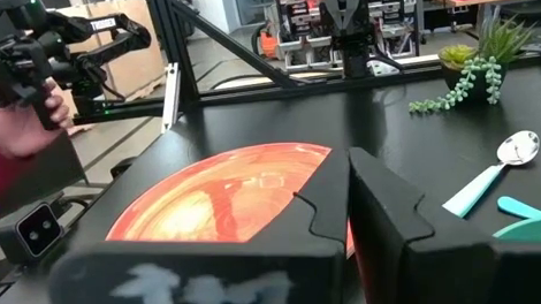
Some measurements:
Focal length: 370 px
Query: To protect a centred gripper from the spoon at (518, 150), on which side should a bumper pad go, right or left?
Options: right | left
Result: right
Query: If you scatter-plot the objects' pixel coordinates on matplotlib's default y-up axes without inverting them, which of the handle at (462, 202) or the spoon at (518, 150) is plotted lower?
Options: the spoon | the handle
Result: the spoon
